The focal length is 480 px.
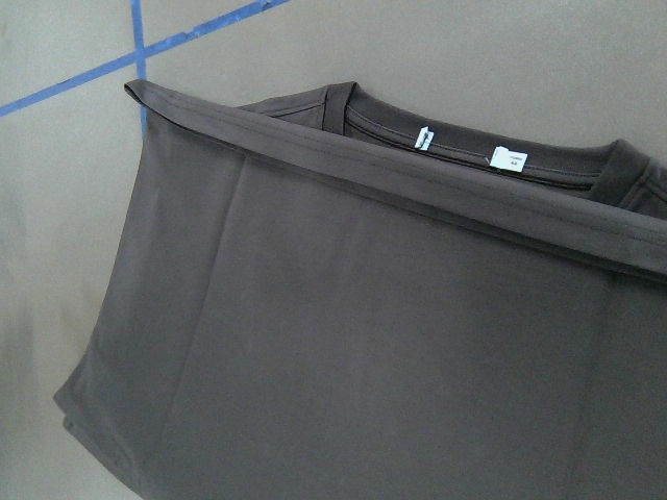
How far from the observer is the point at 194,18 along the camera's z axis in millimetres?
392

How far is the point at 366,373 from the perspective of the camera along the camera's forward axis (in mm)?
320

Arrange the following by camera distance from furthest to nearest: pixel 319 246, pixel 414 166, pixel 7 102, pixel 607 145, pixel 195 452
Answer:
1. pixel 7 102
2. pixel 195 452
3. pixel 319 246
4. pixel 414 166
5. pixel 607 145

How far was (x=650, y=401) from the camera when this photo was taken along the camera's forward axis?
0.260m

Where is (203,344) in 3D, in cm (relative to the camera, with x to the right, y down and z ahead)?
(-10.0, 7.3, 36.9)

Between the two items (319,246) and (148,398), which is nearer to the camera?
(319,246)

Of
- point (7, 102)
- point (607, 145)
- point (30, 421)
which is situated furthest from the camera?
point (7, 102)

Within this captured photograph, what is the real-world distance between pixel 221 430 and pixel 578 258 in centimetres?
27.2

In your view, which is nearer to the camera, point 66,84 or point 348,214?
point 348,214

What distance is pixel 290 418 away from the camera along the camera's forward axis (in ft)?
1.110

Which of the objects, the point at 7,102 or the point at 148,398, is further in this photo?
the point at 7,102

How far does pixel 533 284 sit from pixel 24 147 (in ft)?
1.532

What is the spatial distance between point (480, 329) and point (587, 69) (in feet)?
0.544

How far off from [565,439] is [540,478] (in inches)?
1.09

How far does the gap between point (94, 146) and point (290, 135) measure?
197 millimetres

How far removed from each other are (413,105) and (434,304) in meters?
0.132

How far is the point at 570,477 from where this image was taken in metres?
0.272

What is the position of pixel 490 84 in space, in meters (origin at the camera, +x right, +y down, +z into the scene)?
(0.097, -0.103, 0.302)

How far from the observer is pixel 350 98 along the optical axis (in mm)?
335

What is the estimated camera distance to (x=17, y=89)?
1.544 feet

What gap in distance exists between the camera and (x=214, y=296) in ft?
1.207

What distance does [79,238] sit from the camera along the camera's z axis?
16.87 inches

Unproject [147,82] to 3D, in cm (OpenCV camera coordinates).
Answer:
(-15.7, -13.9, 40.3)
